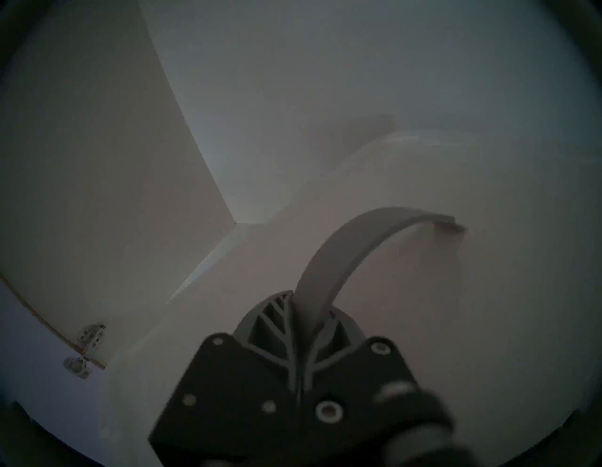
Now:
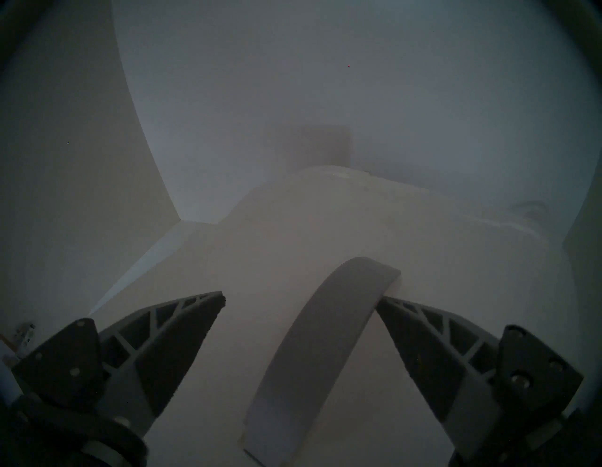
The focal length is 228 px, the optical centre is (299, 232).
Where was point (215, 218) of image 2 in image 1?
[267, 218]
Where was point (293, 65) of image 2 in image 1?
[331, 63]
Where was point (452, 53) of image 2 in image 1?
[478, 33]
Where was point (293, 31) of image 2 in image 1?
[327, 32]
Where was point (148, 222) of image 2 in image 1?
[208, 226]
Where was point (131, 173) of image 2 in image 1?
[189, 183]
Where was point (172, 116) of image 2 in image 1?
[222, 127]
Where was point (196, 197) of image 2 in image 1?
[249, 200]
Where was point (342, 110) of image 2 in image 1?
[383, 98]
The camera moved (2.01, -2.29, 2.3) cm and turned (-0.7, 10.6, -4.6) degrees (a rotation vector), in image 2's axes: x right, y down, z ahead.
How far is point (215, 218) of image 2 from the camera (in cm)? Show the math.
In image 1: (267, 218)
Lens distortion: small
With the camera's turn undone = (267, 218) rotated by (0.7, -10.6, 4.6) degrees = (224, 210)
Disparity in x = 224 - 215 = 9 px, too small to triangulate
Depth ≈ 60.6 cm
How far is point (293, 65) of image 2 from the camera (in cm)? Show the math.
In image 1: (331, 63)
Lens distortion: too large to triangulate
Depth ≈ 33.2 cm
